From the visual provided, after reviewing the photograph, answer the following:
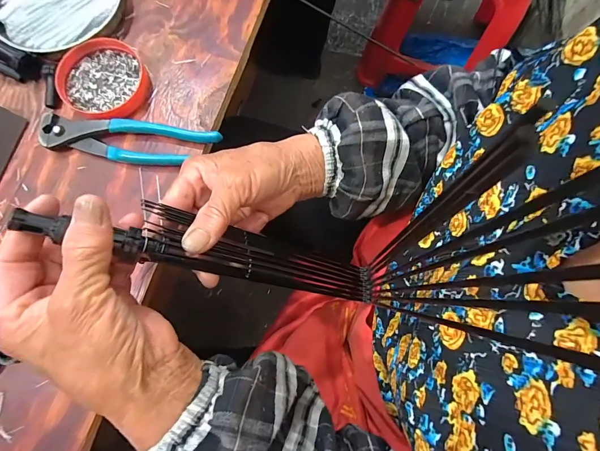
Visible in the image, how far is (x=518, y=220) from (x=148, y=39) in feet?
1.226

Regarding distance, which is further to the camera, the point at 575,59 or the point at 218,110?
the point at 218,110

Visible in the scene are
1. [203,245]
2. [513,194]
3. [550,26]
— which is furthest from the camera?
[550,26]

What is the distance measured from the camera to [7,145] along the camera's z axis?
0.317 m

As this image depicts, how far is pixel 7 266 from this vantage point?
18.7 cm

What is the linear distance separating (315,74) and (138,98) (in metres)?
1.020

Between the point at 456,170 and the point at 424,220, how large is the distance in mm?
45

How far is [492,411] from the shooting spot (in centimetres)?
16.0

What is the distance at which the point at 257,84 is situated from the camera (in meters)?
1.186

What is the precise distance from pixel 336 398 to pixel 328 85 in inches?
43.38

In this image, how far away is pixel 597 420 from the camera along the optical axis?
0.123 meters

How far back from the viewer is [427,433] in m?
0.186

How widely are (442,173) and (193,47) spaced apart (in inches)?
10.89

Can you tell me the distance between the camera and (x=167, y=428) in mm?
179

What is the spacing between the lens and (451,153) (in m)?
0.247

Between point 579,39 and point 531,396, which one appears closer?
point 531,396

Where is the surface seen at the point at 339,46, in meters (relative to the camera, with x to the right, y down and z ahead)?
(0.154, -0.690, 1.281)

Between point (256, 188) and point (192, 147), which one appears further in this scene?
point (192, 147)

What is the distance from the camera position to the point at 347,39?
1.288 m

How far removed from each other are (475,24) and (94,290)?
61.42 inches

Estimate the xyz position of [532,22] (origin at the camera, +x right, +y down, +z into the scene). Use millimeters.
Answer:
(931, -809, 1328)

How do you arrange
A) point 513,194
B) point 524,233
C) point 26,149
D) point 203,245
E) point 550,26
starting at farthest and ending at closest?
point 550,26 → point 26,149 → point 203,245 → point 513,194 → point 524,233

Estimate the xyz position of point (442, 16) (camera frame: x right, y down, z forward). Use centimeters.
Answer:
(59.6, -87.0, 138.7)
